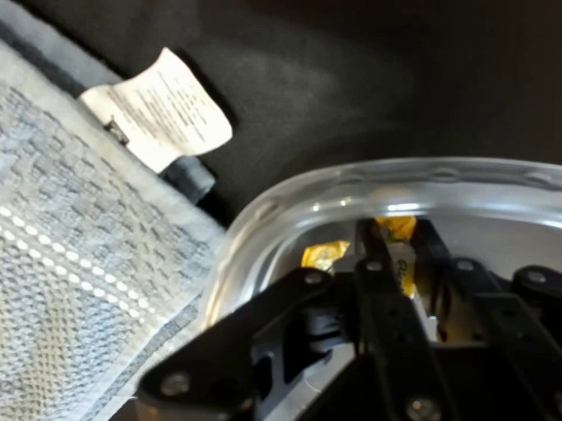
(1) Which object has the greater depth, pixel [12, 394] or pixel [436, 96]?
A. pixel [436, 96]
B. pixel [12, 394]
Solution: B. pixel [12, 394]
(2) Find the depth of pixel [148, 248].
A. 1.4 in
B. 3.0 in
C. 6.6 in
D. 14.5 in
Solution: C. 6.6 in
(3) Measure the straight-line distance from pixel [247, 334] to pixel [78, 181].
A. 6.7 in
B. 3.9 in
Solution: B. 3.9 in
